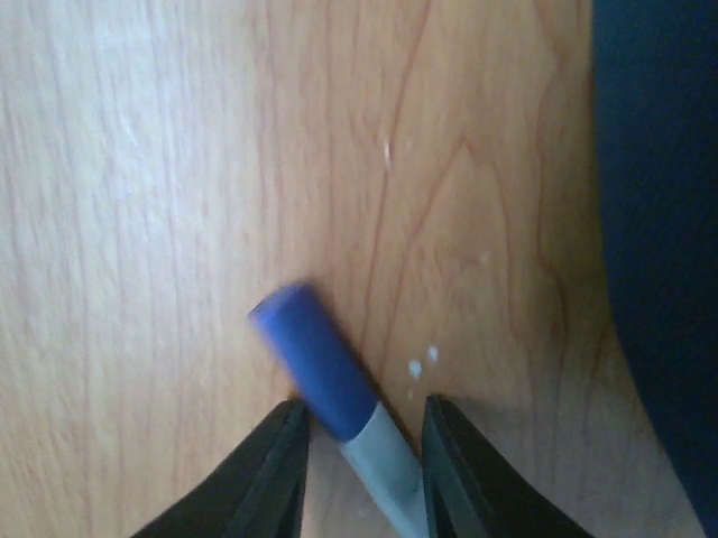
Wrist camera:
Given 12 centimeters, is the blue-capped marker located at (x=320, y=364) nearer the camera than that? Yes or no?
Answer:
yes
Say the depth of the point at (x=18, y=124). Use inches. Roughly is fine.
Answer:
3 inches
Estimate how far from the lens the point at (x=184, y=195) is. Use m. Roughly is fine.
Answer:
0.08 meters
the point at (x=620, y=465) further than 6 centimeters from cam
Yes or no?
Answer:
yes
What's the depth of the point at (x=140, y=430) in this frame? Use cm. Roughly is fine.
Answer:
10 centimeters
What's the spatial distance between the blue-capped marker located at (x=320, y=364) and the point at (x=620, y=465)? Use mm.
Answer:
74 millimeters
